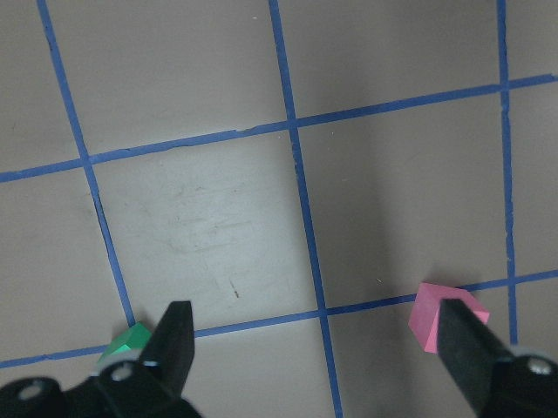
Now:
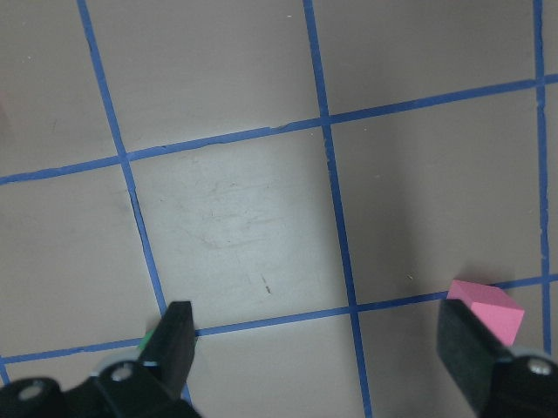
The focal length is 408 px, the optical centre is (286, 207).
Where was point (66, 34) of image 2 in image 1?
[24, 33]
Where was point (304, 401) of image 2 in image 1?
[275, 405]
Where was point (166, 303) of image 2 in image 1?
[133, 309]
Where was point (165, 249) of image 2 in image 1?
[130, 254]
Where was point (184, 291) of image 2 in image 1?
[150, 297]
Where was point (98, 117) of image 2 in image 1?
[59, 118]
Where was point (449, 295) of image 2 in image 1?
[417, 298]
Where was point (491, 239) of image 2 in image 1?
[458, 242]
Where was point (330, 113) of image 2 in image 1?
[297, 116]
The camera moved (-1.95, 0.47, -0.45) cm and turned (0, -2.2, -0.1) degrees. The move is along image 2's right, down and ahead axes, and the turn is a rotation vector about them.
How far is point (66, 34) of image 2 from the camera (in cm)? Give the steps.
In image 1: (24, 33)
Lens distortion: small
Corrected for the turn = (24, 33) rotated by (0, 2.2, 0.1) degrees = (46, 37)
Shift in x = 46 - 66 = -20 px
Pixels from centre = 46 - 286 = -240 px
Depth = (focal length * move right - pixels from centre * move ahead) / shift = (408 * (-1.95) - (-240) * (-0.45)) / (-20) = (-795.6 - 108) / (-20) = -903.6 / (-20) = 45.2 cm
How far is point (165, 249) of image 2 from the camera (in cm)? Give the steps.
In image 1: (130, 254)
Lens distortion: small
Corrected for the turn = (130, 254) rotated by (0, 2.2, 0.1) degrees = (148, 253)
Shift in x = 148 - 165 = -17 px
Pixels from centre = 148 - 286 = -138 px
Depth = (focal length * move right - pixels from centre * move ahead) / shift = (408 * (-1.95) - (-138) * (-0.45)) / (-17) = (-795.6 - 62.1) / (-17) = -857.7 / (-17) = 50.5 cm
